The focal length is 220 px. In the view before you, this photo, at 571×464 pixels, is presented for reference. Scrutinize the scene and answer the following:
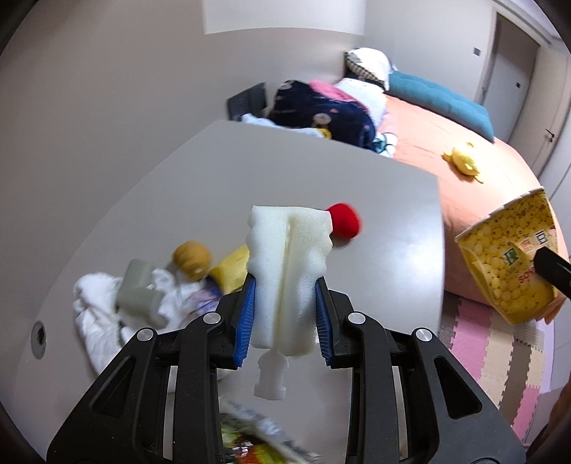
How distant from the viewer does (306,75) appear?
803 mm

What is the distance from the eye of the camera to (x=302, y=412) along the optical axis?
14.7cm

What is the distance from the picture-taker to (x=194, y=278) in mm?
217

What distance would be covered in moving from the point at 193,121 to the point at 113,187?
21.7 cm

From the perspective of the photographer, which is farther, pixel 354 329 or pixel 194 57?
pixel 194 57

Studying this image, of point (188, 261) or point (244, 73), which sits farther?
point (244, 73)

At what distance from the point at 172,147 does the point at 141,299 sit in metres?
0.33

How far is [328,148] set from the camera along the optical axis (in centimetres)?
38.0

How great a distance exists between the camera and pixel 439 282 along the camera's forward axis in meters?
0.22

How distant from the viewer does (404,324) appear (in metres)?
0.19

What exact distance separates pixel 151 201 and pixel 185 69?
0.27m

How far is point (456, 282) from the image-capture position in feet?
2.69

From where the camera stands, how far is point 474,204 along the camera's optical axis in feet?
2.31

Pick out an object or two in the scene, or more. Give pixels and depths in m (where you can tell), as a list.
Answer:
- snack wrapper [256, 440]
- white foam block [290, 271]: 0.108 m
- orange ball [192, 260]: 0.211 m
- grey roll [140, 293]: 0.178 m
- red ball [344, 220]: 0.247 m
- yellow wrapper [231, 269]: 0.209 m

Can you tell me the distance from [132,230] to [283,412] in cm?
29.8

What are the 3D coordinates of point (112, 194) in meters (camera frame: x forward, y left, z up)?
(0.291, 0.294, 0.061)

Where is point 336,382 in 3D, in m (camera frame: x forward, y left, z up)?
(0.164, -0.045, -0.136)
